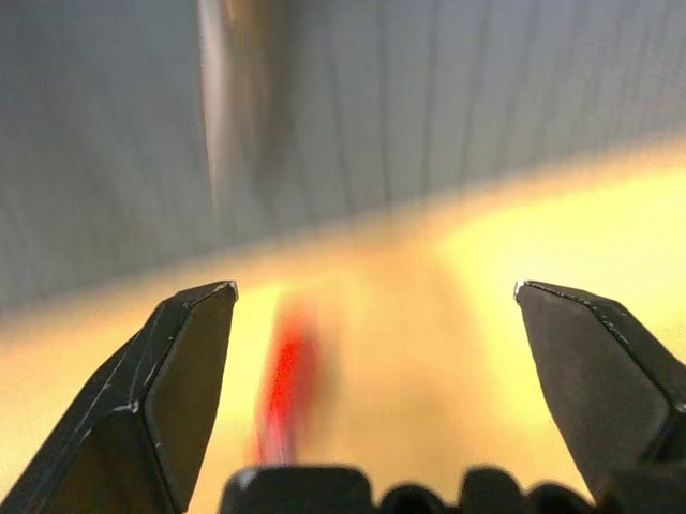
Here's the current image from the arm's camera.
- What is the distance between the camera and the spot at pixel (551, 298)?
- 9.1 centimeters
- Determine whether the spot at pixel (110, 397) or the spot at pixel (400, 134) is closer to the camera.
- The spot at pixel (110, 397)
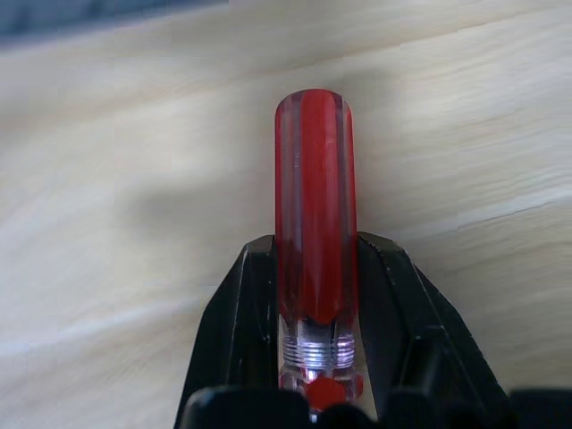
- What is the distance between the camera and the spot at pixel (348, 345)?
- 9.1 centimeters
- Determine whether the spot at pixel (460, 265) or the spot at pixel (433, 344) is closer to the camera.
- The spot at pixel (433, 344)
